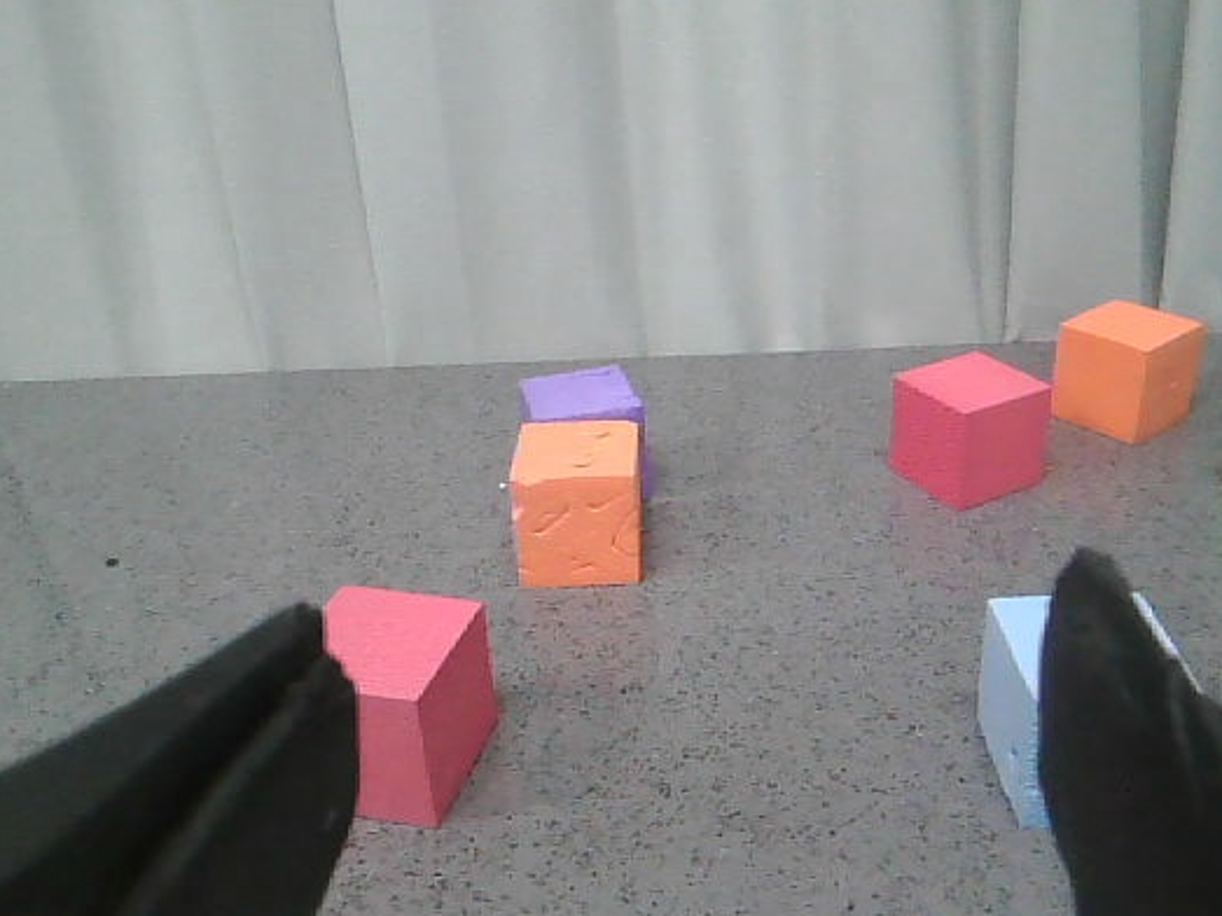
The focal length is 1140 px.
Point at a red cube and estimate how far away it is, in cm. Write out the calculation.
Location: (968, 440)
Edge pixels: (893, 431), (1047, 431)
Size in pixels = 1047 - 893 = 154 px
True size ≈ 8.3 cm
Distance = focal length × true size / size in pixels = 1140 × 8.3 / 154 = 61.4 cm
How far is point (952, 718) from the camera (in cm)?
47.5
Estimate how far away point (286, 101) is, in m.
0.752
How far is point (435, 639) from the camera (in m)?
0.434
